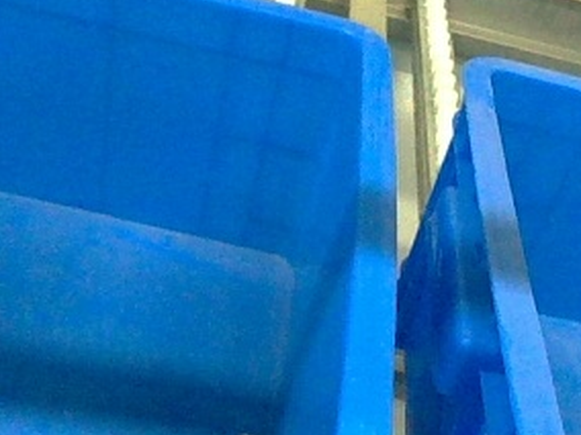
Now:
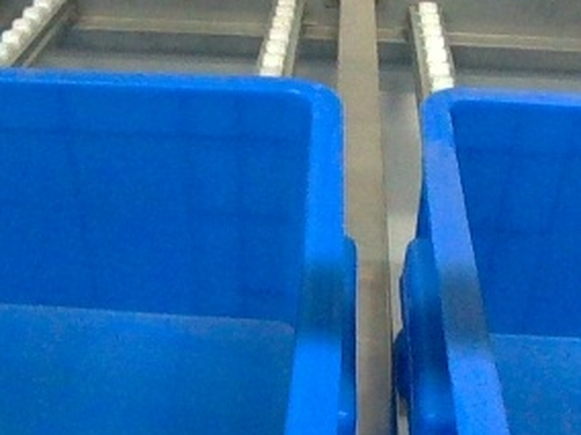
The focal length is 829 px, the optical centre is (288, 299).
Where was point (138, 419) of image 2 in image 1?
[134, 324]
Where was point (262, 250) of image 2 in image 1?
[279, 181]
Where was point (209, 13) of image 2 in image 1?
out of view
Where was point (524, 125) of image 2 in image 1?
[552, 104]
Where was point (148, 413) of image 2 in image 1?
[145, 319]
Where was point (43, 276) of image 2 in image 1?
[54, 171]
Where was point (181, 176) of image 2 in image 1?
[217, 94]
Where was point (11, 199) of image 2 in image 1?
[40, 86]
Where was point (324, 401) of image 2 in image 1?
[382, 306]
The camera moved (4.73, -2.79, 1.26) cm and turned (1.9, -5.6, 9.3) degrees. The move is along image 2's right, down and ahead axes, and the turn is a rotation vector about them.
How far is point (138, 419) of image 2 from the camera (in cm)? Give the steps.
Same point in image 1: (134, 324)
Lens distortion: small
Without the rotation = (134, 324) rotated by (-1.9, 5.6, -9.3) degrees = (224, 369)
Parallax in x = 224 - 138 = 86 px
Pixels from centre = 224 - 288 = -64 px
Depth = (focal length * move right - pixels from centre * move ahead) / parallax = (829 * 4.73 - (-64) * 1.26) / 86 = (3921.17 - (-80.64)) / 86 = 4001.81 / 86 = 46.5 cm
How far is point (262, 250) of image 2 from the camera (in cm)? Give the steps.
Same point in image 1: (279, 181)
Lens distortion: small
Without the rotation = (279, 181) rotated by (-1.9, 5.6, -9.3) degrees = (343, 205)
Parallax in x = 343 - 262 = 81 px
Pixels from centre = 343 - 288 = 55 px
Depth = (focal length * move right - pixels from centre * move ahead) / parallax = (829 * 4.73 - 55 * 1.26) / 81 = (3921.17 - 69.3) / 81 = 3851.87 / 81 = 47.6 cm
